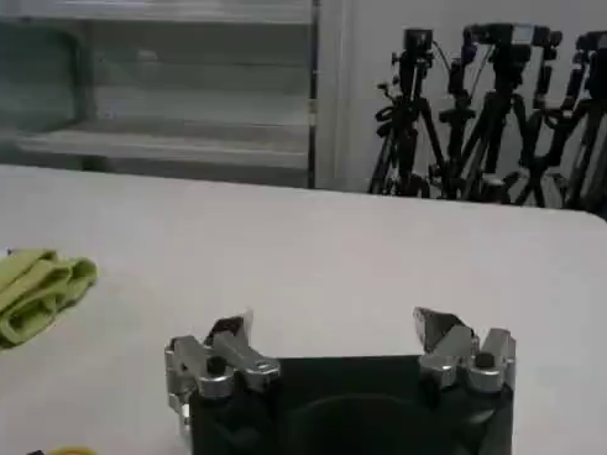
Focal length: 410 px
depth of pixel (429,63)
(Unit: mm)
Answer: 1083 mm
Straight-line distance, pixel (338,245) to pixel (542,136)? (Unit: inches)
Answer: 44.5 in
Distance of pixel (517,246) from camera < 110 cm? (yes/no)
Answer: yes
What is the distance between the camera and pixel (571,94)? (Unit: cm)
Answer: 123.6 cm
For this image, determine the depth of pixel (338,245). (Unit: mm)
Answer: 490 mm
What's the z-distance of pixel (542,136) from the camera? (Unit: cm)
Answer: 128.8 cm
